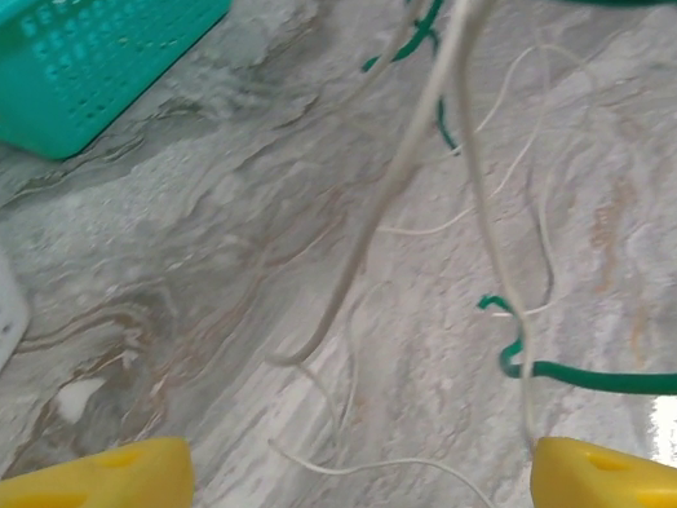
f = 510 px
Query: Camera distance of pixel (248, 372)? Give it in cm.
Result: 22.6
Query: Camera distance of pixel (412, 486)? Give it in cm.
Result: 19.0
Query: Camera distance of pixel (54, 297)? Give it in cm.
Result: 26.2
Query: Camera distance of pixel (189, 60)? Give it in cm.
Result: 37.5
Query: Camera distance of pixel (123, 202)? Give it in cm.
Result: 29.7
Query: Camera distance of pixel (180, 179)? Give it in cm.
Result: 30.3
